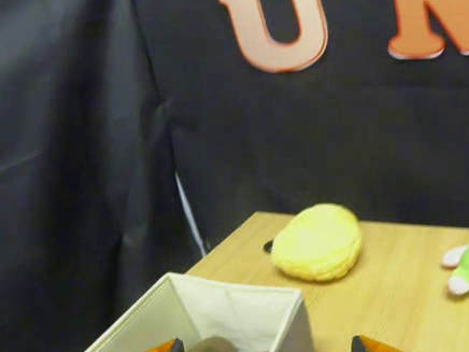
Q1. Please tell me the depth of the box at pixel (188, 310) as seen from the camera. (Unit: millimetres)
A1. 443 millimetres.

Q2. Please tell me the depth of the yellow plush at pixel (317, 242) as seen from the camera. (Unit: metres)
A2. 0.59 metres.

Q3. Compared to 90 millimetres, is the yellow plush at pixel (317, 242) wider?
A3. Yes.

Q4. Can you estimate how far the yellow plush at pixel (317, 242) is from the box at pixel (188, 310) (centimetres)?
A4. 25 centimetres.

